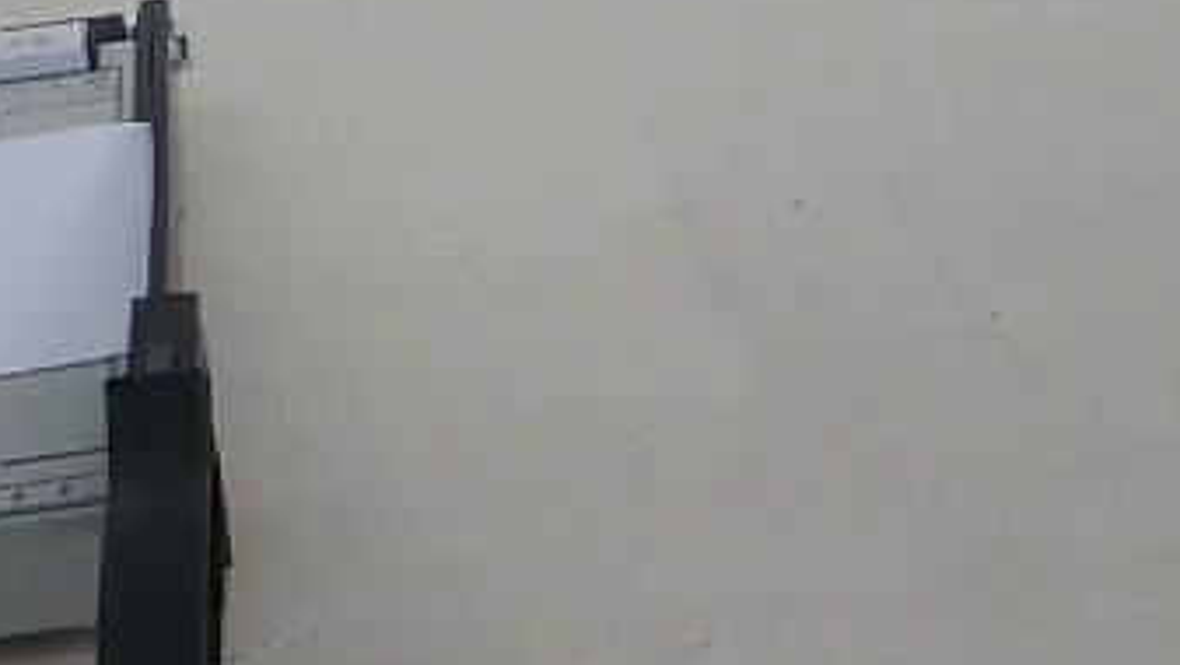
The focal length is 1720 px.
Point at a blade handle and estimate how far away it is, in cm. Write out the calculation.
Location: (159, 603)
Edges: (100, 606), (223, 611)
Size in pixels = sqrt((223 - 100)^2 + (611 - 606)^2) = 123 px
True size: about 2.0 cm
Depth = focal length * true size / size in pixels = 1720 * 2.0 / 123 = 28.0 cm
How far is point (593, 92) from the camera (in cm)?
55.0
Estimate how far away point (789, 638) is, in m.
0.36
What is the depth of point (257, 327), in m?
0.47
